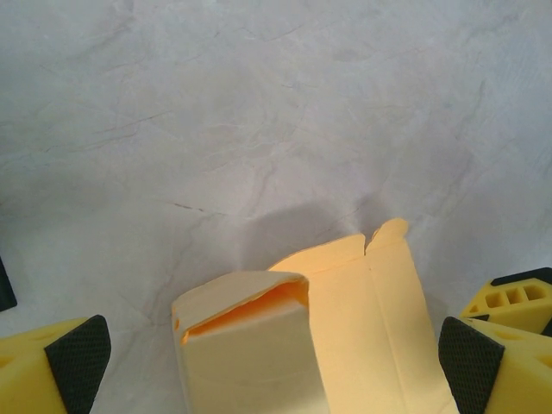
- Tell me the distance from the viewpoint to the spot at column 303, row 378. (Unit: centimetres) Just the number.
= 10.2
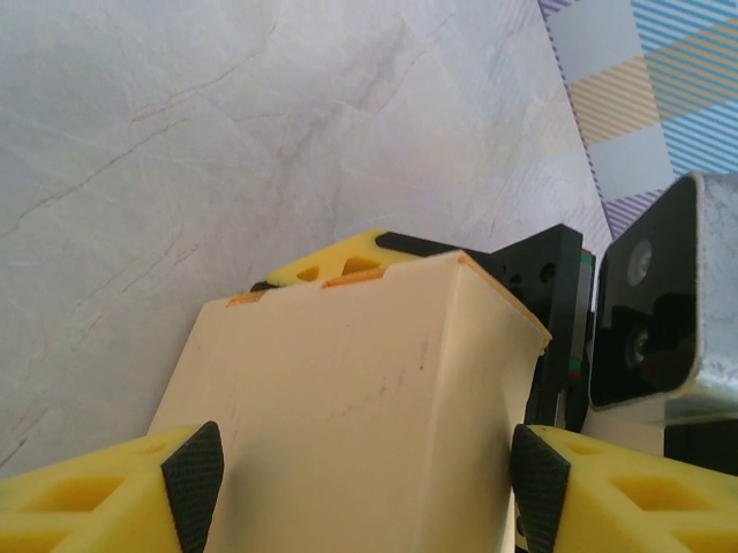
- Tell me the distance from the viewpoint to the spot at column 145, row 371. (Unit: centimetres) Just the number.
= 13.9
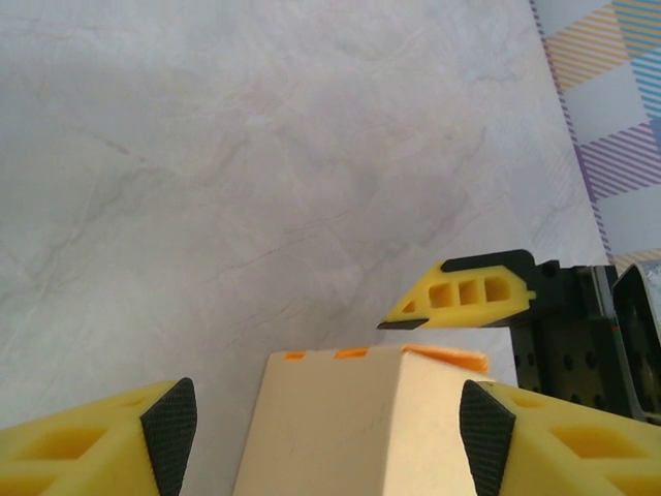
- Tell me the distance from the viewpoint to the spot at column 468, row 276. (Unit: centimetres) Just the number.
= 17.6
